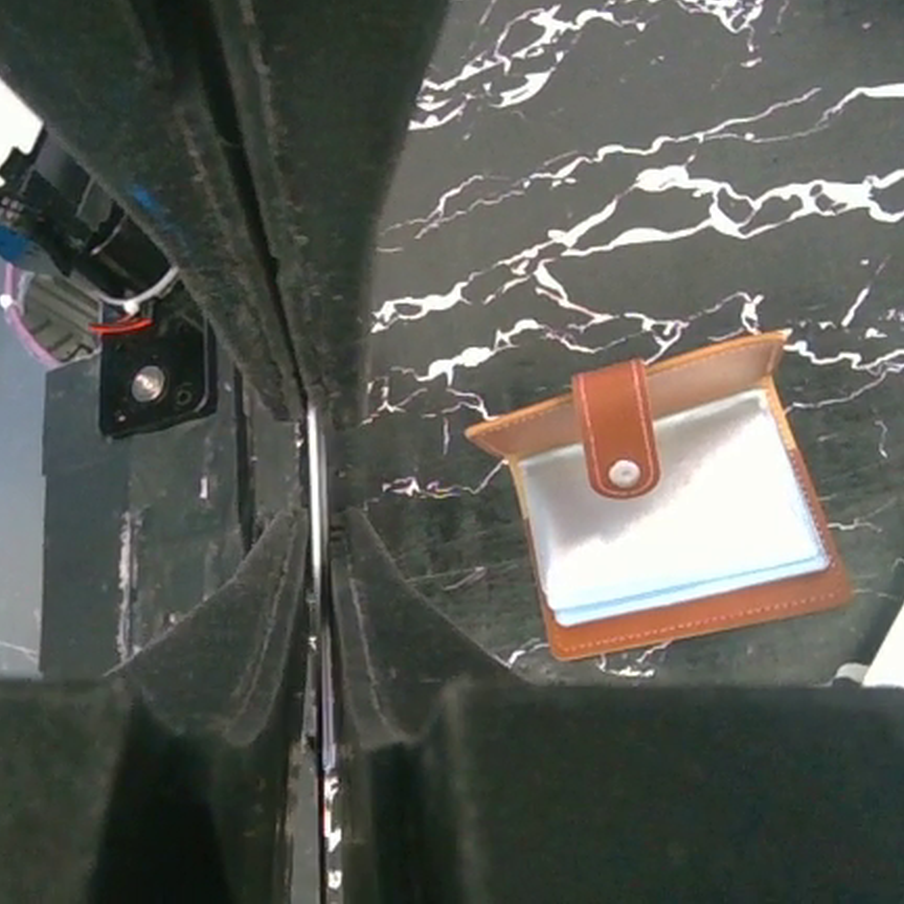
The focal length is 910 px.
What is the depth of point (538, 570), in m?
0.34
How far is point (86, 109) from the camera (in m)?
0.07
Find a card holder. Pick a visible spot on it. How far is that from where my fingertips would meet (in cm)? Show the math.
Where the fingertips would meet: at (316, 527), depth ≈ 14.9 cm
Card holder: at (674, 517), depth ≈ 33.3 cm
Forward = object depth - fingertip depth = 33.3 - 14.9 = 18.4 cm
Right of the fingertips ≈ 12.9 cm
Down from the fingertips ≈ 2.0 cm
Distance = √(forward² + right² + down²) = √(18.4² + 12.9² + 2.0²) = 22.6 cm
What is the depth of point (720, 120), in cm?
38.8
